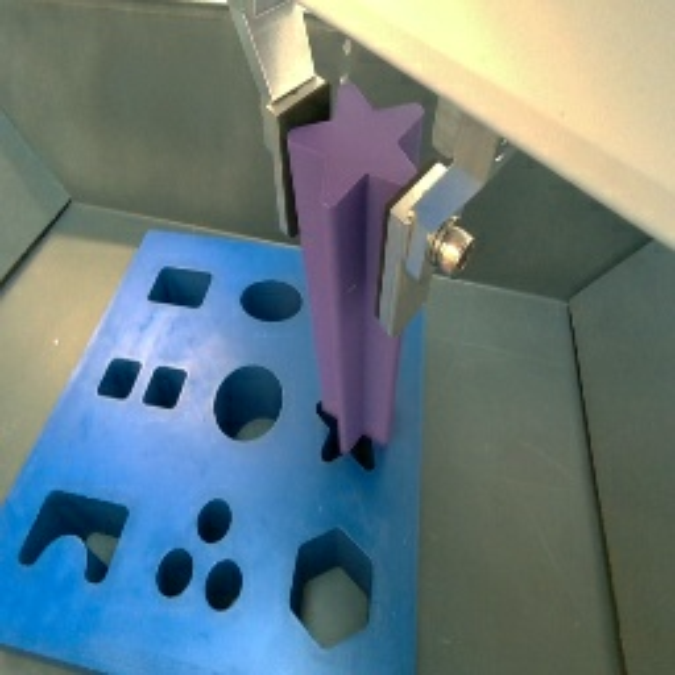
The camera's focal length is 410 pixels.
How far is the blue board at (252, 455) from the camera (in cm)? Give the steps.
True span ≈ 22.7 cm
Edge pixels: (34, 450), (416, 460)
Span in pixels = √((416 − 34)² + (460 − 450)²) = 382 px
Depth = focal length × true span / span in pixels = 410 × 22.7 / 382 = 24.4 cm
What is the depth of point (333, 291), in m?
0.141
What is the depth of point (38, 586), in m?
0.207
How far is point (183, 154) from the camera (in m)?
0.386
